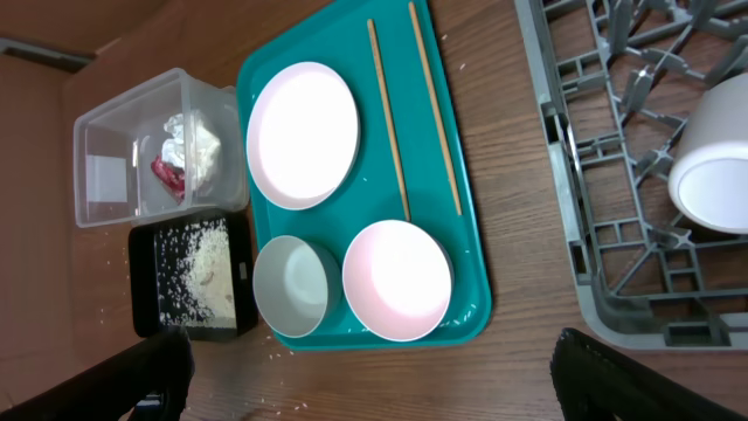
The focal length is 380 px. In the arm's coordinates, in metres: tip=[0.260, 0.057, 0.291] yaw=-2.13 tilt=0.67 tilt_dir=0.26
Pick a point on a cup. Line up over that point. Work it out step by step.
Cup: at (715, 164)
Where the gripper would land: (532, 250)
Gap right in the image ≈ 0.106 m
Gap up in the image ≈ 0.061 m
Image right, in the arm's axes = (cos(yaw), sin(yaw)) = (cos(-2.13), sin(-2.13)) = (-0.531, -0.848)
Image up, in the arm's axes = (-sin(yaw), cos(yaw)) = (0.848, -0.531)
Move = gap right * image right + gap up * image up = 0.106 * (-0.531, -0.848) + 0.061 * (0.848, -0.531) = (-0.005, -0.122) m
Goal = tip + move = (0.260, 0.057) + (-0.005, -0.122) = (0.255, -0.065) m
Length of the move = sqrt((-0.005)^2 + (-0.122)^2) = 0.122 m
Lined up before moving (within 0.02 m)? 0.122 >= 0.02, so no
